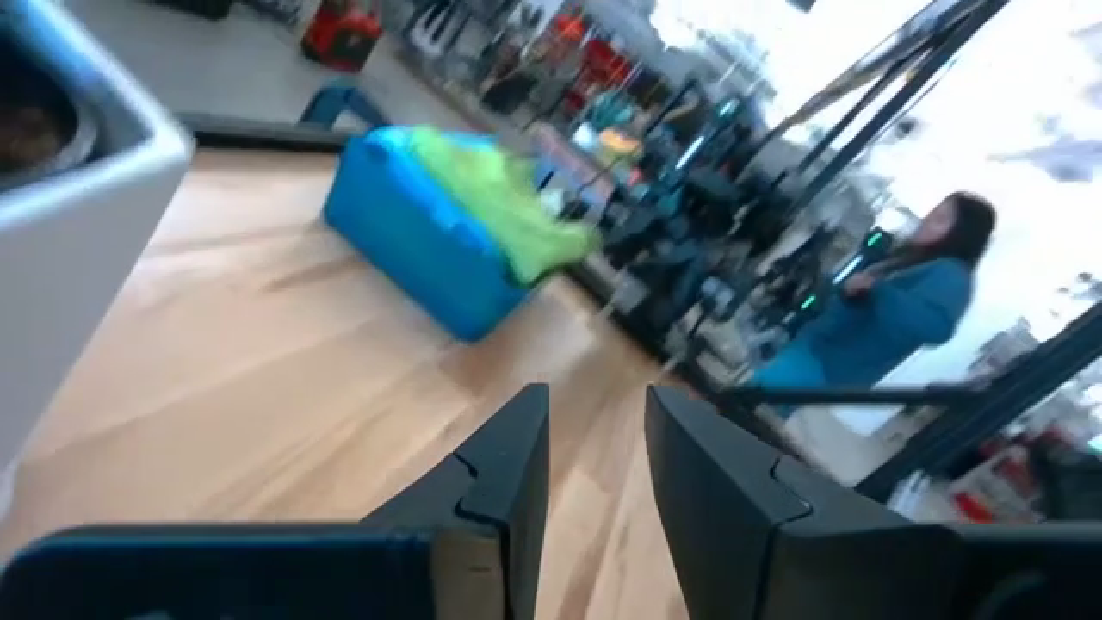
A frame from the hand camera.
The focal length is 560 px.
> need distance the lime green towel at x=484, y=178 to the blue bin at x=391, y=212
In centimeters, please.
8.9 cm
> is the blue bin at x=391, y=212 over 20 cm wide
No
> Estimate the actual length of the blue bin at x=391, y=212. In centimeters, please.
18.2 cm
